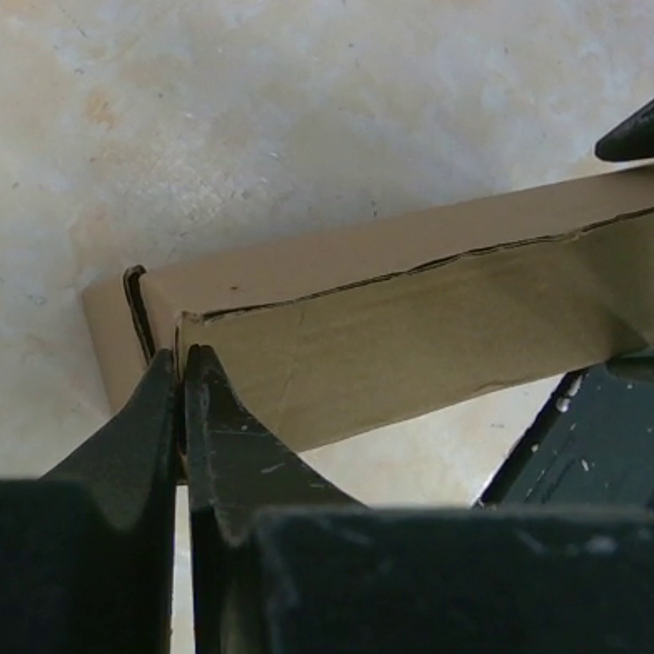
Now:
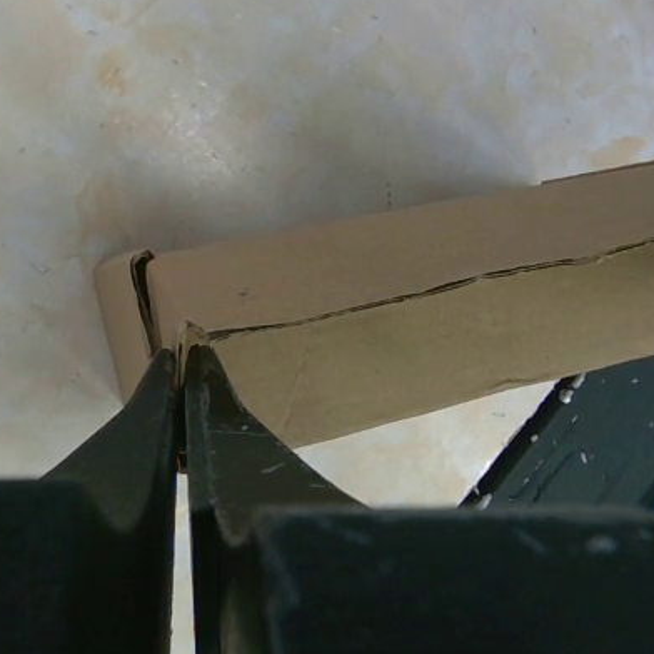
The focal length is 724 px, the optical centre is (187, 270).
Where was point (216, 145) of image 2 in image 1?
[203, 174]
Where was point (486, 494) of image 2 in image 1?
[490, 505]
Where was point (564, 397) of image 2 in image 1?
[561, 406]
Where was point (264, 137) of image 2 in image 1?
[250, 164]
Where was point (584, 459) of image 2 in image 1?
[586, 467]
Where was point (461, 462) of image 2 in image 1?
[463, 477]
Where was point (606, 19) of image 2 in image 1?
[574, 37]
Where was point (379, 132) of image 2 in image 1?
[362, 154]
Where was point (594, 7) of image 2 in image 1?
[562, 26]
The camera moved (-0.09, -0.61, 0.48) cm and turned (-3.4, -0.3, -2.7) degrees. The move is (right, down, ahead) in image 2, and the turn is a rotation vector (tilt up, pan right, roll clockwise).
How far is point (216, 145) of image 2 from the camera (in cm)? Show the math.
Match in image 1: (203, 174)
Lens distortion: small
With the camera's turn undone = (203, 174) rotated by (3.4, 0.3, 2.7) degrees = (213, 131)
Shift in y = 131 − 145 = -14 px
Pixels from centre = 131 − 270 = -139 px
Depth = (focal length × move down − pixels from centre × move ahead) ÷ shift = (724 × (-0.61) − (-139) × 0.48) ÷ (-14) = (-441.64 − (-66.72)) ÷ (-14) = -374.92 ÷ (-14) = 26.8 cm
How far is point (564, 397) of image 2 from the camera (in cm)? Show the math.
Match in image 1: (561, 406)
Lens distortion: small
With the camera's turn undone = (561, 406) rotated by (3.4, 0.3, 2.7) degrees = (556, 380)
Shift in y = 380 − 397 = -17 px
Pixels from centre = 380 − 270 = 110 px
Depth = (focal length × move down − pixels from centre × move ahead) ÷ shift = (724 × (-0.61) − 110 × 0.48) ÷ (-17) = (-441.64 − 52.8) ÷ (-17) = -494.44 ÷ (-17) = 29.1 cm
